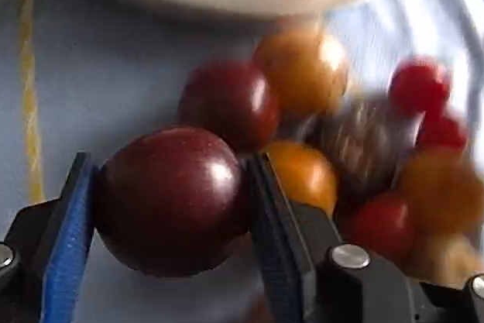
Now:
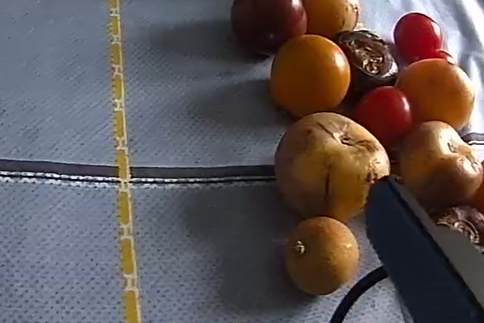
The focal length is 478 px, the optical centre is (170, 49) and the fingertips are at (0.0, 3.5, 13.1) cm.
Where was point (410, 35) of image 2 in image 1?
[410, 89]
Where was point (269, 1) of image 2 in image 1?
[227, 106]
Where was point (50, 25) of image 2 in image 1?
out of view
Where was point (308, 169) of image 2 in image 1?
out of view
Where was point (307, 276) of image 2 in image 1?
out of view
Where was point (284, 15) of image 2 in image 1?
[247, 122]
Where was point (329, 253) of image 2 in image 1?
out of view
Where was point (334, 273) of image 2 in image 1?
out of view
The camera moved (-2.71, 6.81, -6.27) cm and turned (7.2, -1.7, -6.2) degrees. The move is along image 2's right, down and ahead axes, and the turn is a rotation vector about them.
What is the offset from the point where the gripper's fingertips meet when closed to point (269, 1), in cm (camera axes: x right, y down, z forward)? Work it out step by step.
Match in image 1: (227, 106)
Lens distortion: small
Without the rotation = (227, 106) rotated by (-7.2, 1.7, 6.2) degrees = (233, 175)
Parallax in y = 175 - 1 = 174 px
Pixels from centre = 175 - 49 = 126 px
Depth = (focal length * move down - pixels from centre * move ahead) / parallax = (478 * 6.81 - 126 * (-6.27)) / 174 = (3255.18 - (-790.02)) / 174 = 4045.2 / 174 = 23.2 cm
Right of the camera = (x - centre x) * depth / focal length = (269 - 170) * 23.2 / 478 = 4.8 cm
Down from the camera = (y - centre y) * depth / focal length = (1 - 49) * 23.2 / 478 = -2.3 cm
From the fingertips = (right, down, depth) - fingertips = (4.8, -2.3, 23.2) - (0.0, 3.5, 13.1) = (4.8, -5.8, 10.1) cm
If I closed now, would that point be between the fingertips? no
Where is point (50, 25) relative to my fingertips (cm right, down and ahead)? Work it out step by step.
Match in image 1: out of view, so can't triangulate
Depth ≈ 23.6 cm
Right of the camera ≈ -6.1 cm
Down from the camera ≈ -1.3 cm
From the fingertips = (right, down, depth) - fingertips = (-6.1, -1.3, 23.6) - (0.0, 3.5, 13.1) = (-6.1, -4.8, 10.5) cm
If I closed now, would that point be between the fingertips? no
